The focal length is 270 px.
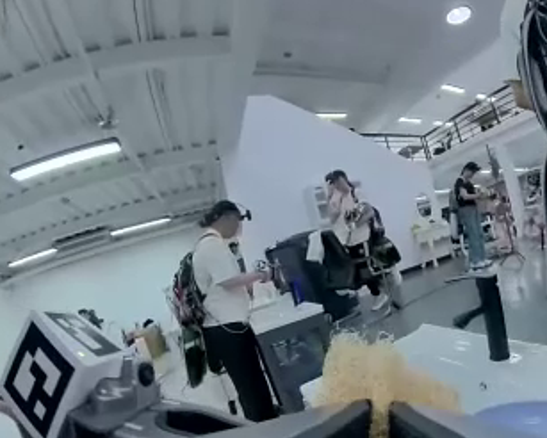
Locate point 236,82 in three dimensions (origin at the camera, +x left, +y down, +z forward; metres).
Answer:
(0.357, -1.129, 2.314)

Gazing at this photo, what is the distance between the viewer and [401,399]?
8.6 cm

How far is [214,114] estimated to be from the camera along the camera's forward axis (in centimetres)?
299.5

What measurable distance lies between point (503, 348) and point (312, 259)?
6.945ft

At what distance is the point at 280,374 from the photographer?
1.37 metres

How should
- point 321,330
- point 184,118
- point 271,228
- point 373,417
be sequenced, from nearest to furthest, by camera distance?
point 373,417, point 321,330, point 184,118, point 271,228

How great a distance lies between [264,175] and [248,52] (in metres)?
1.88

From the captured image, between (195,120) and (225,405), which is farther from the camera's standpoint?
(195,120)

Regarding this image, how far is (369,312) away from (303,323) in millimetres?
1709

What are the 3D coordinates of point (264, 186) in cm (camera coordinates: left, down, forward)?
(12.0, -42.9, 370.3)

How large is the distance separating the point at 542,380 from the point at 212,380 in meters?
3.33

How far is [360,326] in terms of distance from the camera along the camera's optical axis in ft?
8.08

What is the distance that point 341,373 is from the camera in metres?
0.11

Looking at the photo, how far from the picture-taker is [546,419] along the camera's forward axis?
147 millimetres

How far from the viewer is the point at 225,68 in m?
2.16

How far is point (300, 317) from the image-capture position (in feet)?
4.74

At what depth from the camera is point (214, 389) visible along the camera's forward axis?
8.667 feet

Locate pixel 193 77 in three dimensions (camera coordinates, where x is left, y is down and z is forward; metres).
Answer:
(0.751, -1.228, 2.424)

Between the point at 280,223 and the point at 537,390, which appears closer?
the point at 537,390

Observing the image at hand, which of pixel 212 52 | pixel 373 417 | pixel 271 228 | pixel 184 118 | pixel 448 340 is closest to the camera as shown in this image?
pixel 373 417

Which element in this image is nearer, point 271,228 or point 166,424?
point 166,424

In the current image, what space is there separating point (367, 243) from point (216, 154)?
2361mm

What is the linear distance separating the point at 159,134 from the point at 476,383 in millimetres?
3525
